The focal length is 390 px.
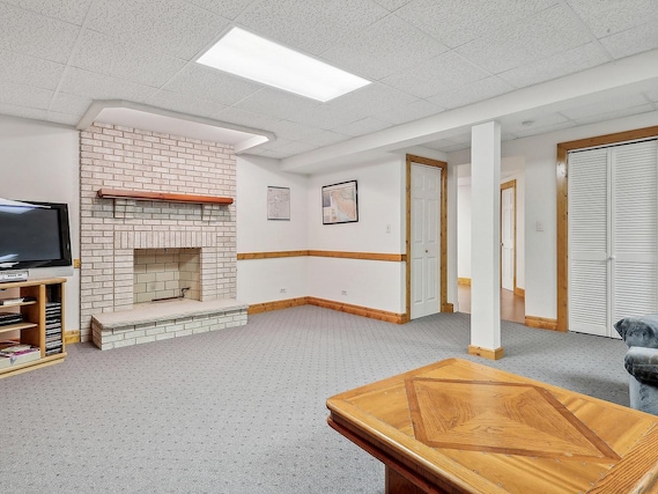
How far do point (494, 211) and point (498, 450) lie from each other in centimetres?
263

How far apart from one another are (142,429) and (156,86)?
2.50 meters

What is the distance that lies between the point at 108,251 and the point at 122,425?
2523 millimetres

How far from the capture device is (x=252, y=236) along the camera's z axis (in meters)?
5.63

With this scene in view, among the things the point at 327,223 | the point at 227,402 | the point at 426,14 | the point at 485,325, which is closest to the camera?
the point at 426,14

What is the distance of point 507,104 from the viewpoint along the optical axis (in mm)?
3300

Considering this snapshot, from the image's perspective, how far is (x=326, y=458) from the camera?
1980mm

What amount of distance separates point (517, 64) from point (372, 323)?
3281 millimetres

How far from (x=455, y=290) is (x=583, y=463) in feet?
15.7

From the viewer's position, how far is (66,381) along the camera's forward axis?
9.83 feet

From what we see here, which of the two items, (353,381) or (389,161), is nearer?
(353,381)

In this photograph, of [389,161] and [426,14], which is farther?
[389,161]

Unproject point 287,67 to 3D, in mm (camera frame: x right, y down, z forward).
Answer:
(-320, -1369, 2984)

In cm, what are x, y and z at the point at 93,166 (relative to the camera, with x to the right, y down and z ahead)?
(-255, -87, 417)

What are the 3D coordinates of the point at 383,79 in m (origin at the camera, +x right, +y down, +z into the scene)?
(0.41, -1.28, 3.00)

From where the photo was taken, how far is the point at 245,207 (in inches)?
219

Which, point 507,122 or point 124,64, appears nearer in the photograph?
point 124,64

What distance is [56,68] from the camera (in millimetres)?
2730

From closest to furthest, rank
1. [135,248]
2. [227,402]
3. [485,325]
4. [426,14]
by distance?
[426,14] → [227,402] → [485,325] → [135,248]

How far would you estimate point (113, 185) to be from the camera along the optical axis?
4.32m

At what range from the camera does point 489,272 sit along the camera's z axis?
3514mm

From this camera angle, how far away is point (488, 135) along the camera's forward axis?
11.5ft

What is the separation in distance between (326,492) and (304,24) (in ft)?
7.86
